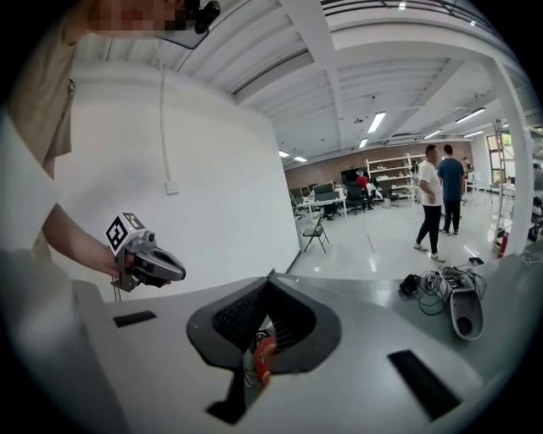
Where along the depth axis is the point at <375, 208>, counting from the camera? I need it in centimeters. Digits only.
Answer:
435.2
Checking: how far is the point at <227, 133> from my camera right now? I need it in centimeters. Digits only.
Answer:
127.8
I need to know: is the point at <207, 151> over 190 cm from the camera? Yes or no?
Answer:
No
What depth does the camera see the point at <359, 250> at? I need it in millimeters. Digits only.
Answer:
2179
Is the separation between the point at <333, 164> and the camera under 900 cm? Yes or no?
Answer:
Yes
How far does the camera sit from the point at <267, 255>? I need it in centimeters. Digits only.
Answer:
167.5
